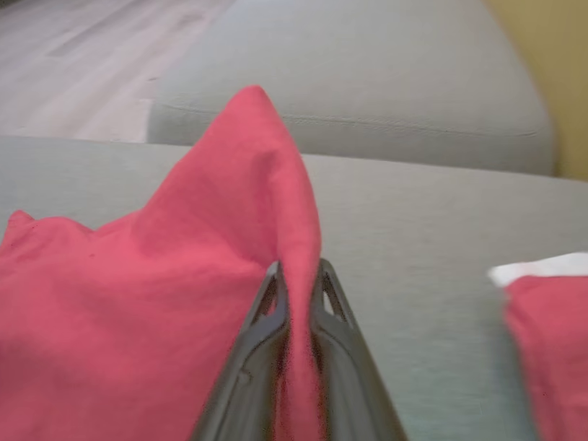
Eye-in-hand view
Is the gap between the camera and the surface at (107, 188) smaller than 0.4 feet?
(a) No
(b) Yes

a

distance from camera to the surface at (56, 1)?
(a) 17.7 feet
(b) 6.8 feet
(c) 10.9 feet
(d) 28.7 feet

b

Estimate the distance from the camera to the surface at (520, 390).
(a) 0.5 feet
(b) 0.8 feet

a

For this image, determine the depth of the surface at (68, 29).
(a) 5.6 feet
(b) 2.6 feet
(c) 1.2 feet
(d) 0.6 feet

a

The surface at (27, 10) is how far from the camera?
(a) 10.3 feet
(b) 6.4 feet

b

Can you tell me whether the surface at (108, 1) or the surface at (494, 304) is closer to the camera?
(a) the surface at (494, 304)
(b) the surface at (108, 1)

a

